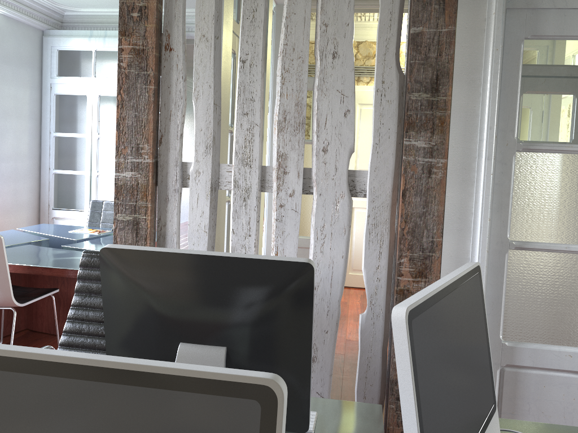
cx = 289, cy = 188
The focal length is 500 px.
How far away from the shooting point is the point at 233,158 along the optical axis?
2.25 meters

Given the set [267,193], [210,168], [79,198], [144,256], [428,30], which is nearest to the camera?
[144,256]

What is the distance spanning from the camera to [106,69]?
19.8 feet

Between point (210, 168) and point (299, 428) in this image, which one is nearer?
point (299, 428)

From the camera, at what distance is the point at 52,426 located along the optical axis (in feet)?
1.64

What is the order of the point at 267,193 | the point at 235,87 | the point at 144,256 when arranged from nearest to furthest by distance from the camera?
the point at 144,256
the point at 235,87
the point at 267,193

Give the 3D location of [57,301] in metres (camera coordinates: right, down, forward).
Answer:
(-1.76, 0.86, 3.81)

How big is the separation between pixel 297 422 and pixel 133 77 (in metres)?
1.67

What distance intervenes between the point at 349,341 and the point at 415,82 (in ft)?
8.31

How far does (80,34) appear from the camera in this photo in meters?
5.71

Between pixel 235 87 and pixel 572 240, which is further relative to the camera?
pixel 235 87

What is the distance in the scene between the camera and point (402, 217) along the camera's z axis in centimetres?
210

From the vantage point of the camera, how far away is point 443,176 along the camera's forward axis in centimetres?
207

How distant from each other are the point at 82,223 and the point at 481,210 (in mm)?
4953

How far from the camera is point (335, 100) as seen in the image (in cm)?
216

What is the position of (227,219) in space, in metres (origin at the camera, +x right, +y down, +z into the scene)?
(-0.39, 0.19, 3.13)

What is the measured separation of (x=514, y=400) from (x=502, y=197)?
871mm

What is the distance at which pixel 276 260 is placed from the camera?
1.06 metres

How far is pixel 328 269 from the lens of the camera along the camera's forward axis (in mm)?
2203

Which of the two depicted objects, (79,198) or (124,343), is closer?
(124,343)

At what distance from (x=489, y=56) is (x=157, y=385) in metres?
1.93

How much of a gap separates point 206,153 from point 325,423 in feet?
4.28

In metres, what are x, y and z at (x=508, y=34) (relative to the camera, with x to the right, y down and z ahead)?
(0.90, -0.63, 2.05)
